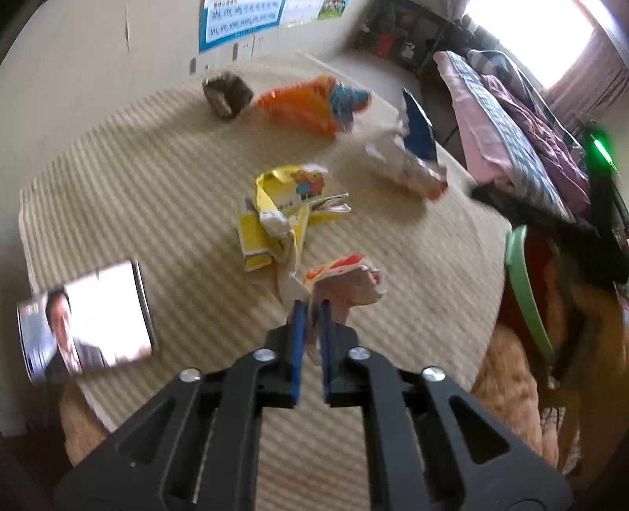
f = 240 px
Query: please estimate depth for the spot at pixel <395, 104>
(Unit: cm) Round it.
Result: approximately 127 centimetres
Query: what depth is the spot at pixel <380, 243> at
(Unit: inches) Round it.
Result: approximately 9 inches
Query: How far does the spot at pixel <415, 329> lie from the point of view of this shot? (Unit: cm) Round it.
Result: approximately 20 centimetres
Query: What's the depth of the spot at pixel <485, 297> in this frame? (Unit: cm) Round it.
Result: approximately 24 centimetres
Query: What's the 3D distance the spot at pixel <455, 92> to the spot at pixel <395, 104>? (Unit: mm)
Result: approximately 573 millimetres
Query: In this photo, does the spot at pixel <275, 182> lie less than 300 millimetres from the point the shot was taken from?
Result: yes
